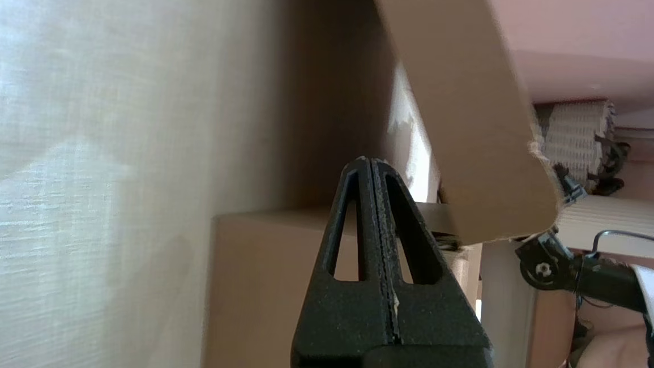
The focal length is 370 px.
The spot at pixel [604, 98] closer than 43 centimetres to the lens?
no
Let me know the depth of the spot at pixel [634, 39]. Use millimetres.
608 millimetres
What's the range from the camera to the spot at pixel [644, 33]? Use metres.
0.590 metres
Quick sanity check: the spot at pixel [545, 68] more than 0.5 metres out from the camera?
yes
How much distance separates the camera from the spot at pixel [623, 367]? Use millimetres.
1031 millimetres
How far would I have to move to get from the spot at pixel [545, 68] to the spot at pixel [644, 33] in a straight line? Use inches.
7.2 inches
